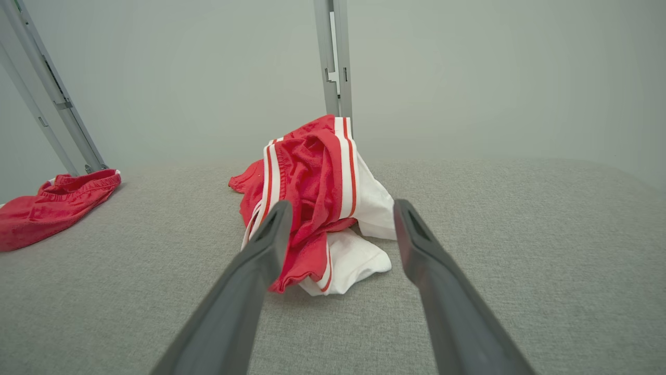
[request] Point to any jersey.
[reply] [312, 176]
